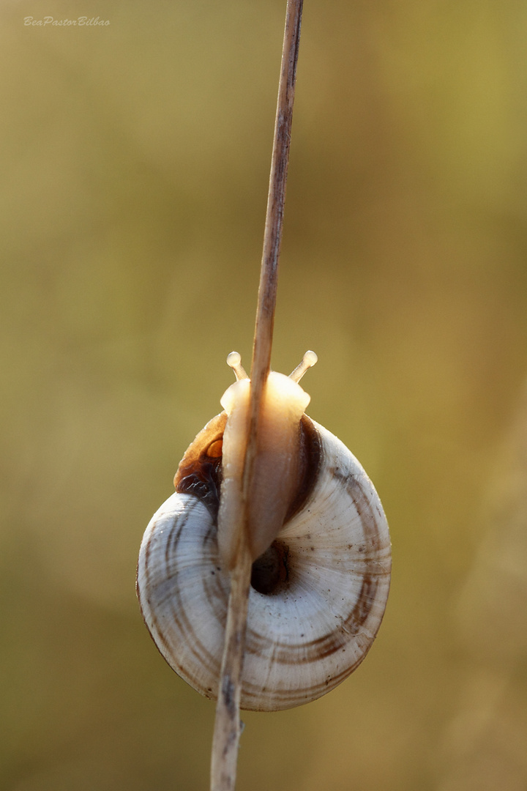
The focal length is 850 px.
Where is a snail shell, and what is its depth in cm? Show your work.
Location: (286, 578)
Endpoints: (184, 678), (359, 464)
Apparent span = √((359 - 184)² + (678 - 464)²) = 276 px
Actual span ≈ 1.5 cm
Distance from the camera = focal length × actual span / apparent span = 850 × 1.5 / 276 = 4.6 cm
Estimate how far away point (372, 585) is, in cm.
4.7
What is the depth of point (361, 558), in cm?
4.6
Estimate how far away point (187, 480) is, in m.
0.048
